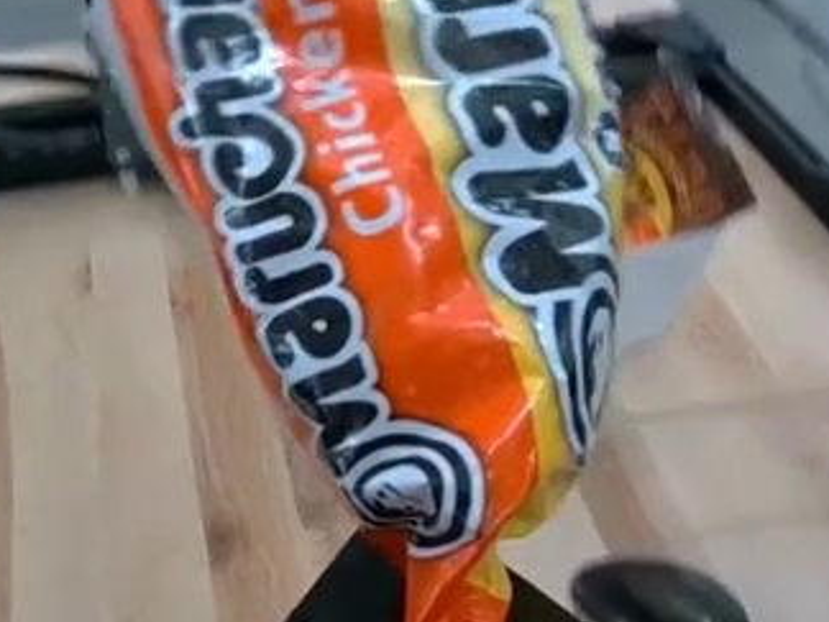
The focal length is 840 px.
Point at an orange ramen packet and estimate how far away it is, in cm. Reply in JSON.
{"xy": [367, 90], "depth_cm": 8.8}
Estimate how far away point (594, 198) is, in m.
0.09
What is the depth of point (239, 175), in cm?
8.7
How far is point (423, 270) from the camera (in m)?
0.08
